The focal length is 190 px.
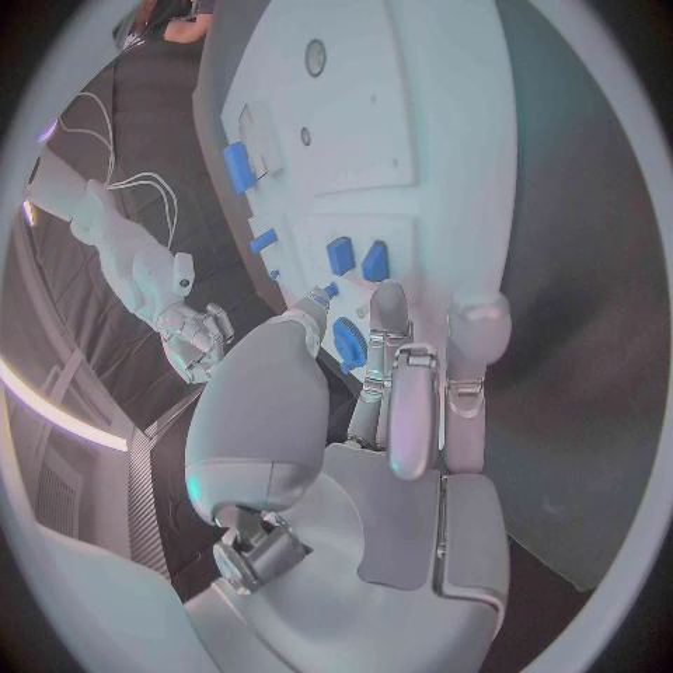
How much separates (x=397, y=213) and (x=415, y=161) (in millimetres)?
30

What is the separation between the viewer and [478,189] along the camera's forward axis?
0.067 metres

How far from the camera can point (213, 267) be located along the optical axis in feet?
3.317

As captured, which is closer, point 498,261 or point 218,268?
point 498,261

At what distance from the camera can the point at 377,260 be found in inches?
4.76

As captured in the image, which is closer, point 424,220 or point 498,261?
point 498,261

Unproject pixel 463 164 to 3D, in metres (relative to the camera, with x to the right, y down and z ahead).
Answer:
(0.060, -0.067, 0.066)

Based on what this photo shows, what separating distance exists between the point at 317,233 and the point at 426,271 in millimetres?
117

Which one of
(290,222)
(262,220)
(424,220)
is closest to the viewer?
(424,220)

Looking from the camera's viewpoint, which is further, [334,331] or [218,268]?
[218,268]

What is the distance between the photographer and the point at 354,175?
0.111m

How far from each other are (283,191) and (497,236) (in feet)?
0.716

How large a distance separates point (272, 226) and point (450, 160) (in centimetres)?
24.6

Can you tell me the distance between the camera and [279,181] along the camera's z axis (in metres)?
0.197

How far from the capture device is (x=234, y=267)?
109.4cm

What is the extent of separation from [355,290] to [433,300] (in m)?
0.080

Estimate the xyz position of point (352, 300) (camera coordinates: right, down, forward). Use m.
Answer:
(0.013, -0.031, 0.192)

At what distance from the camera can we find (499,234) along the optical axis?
0.228ft

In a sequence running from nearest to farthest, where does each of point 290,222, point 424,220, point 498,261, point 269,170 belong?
point 498,261
point 424,220
point 269,170
point 290,222

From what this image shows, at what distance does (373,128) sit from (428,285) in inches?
3.39

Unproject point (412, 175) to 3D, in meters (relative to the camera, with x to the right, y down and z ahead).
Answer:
(0.040, -0.070, 0.084)

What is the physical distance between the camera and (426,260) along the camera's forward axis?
0.359 ft

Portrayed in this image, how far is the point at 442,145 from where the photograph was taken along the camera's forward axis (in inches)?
2.66
